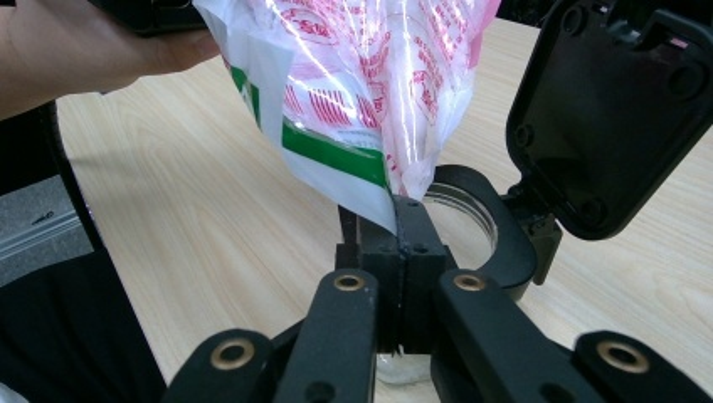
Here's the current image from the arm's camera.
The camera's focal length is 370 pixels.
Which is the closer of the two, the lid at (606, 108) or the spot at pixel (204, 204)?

lid at (606, 108)

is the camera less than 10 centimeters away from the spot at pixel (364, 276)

Yes

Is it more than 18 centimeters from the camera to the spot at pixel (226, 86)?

Yes

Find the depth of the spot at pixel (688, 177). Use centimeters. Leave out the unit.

28.6

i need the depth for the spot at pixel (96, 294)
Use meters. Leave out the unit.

0.327

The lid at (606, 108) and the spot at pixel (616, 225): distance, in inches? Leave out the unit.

1.5

